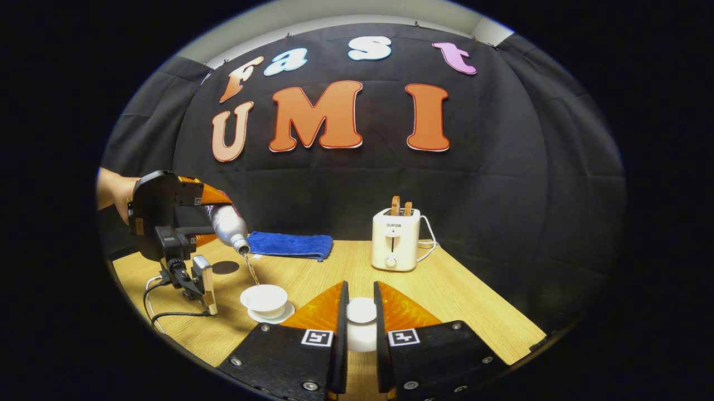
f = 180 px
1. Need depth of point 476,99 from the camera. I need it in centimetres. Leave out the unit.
43.8
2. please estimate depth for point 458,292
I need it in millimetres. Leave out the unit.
295
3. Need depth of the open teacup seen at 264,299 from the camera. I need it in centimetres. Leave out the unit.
22.4
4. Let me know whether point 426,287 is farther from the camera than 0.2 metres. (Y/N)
Y
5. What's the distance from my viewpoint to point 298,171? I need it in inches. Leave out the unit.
24.8
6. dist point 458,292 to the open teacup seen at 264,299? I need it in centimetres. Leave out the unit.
37.8
